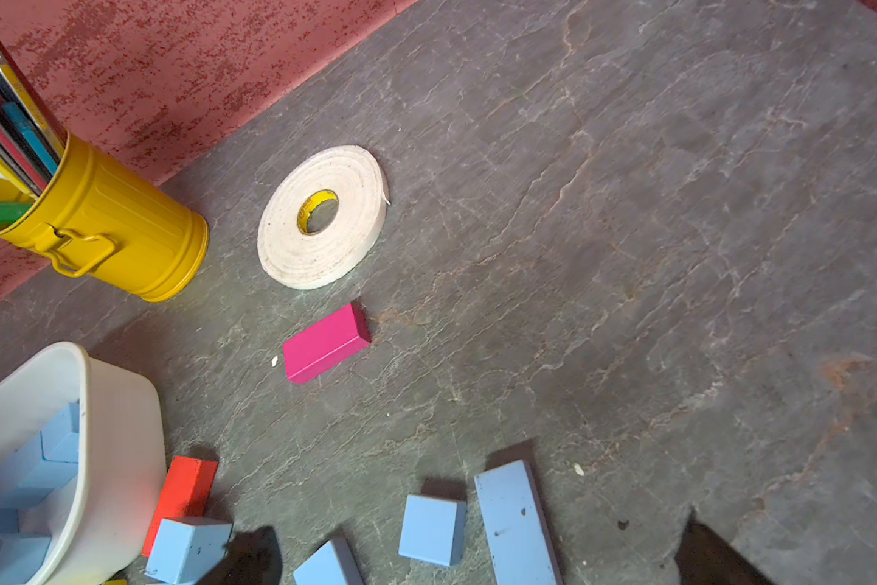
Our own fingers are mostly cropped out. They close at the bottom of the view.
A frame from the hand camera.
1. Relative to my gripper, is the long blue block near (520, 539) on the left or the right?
right
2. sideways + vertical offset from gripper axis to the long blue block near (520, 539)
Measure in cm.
right 2.2 cm / down 9.0 cm
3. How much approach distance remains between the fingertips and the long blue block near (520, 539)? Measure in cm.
7.2 cm
